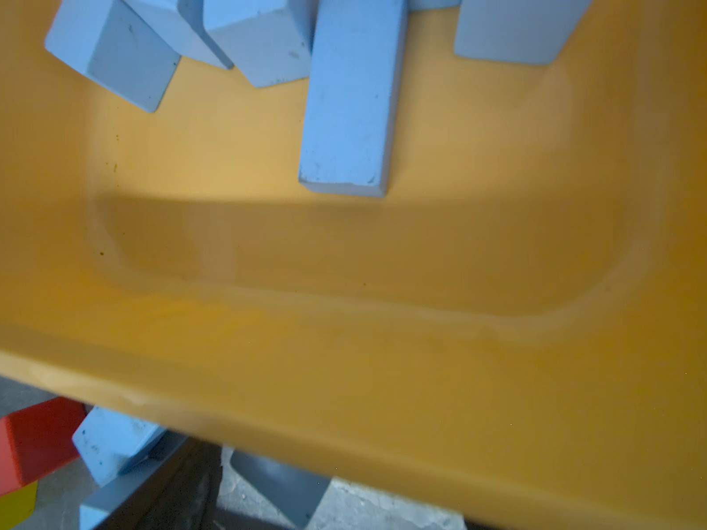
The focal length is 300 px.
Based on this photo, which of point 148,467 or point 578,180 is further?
point 148,467

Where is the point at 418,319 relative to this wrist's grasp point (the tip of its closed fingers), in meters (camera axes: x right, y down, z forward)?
(0.026, -0.033, 0.004)

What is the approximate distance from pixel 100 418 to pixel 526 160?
19.2 centimetres

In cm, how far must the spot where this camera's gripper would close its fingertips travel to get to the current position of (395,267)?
5.4

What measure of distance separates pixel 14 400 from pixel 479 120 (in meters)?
0.269

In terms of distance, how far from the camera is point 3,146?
0.344ft

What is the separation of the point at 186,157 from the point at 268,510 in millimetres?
145

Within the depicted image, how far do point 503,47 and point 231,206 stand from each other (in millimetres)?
109

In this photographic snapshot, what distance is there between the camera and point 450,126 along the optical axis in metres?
0.103

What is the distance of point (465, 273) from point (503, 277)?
0.011 metres

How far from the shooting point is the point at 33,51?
0.112m

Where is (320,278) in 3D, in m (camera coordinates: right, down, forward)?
(-0.013, 0.005, 0.112)

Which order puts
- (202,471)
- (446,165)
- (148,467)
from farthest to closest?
(148,467) → (446,165) → (202,471)

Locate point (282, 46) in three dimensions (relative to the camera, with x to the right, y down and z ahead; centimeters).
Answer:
(-2.4, -7.0, 10.0)

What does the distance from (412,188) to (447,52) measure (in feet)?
0.145

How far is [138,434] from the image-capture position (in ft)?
0.385

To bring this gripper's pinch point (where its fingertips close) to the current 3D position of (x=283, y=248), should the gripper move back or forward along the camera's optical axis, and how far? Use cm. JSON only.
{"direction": "forward", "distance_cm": 2.1}

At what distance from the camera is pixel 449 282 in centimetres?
10.2

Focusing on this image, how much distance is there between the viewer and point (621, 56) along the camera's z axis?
0.092 m

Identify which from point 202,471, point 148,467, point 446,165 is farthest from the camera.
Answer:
point 148,467

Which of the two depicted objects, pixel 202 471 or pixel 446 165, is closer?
pixel 202 471

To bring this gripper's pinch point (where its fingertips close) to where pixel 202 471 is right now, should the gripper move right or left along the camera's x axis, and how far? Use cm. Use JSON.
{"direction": "left", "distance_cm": 3.6}

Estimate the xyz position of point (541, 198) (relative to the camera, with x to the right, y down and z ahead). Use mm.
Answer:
(58, -19, 96)

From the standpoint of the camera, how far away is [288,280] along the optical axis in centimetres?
11.5

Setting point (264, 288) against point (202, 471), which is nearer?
point (202, 471)

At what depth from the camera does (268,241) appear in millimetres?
118

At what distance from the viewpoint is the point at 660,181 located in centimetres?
8.9
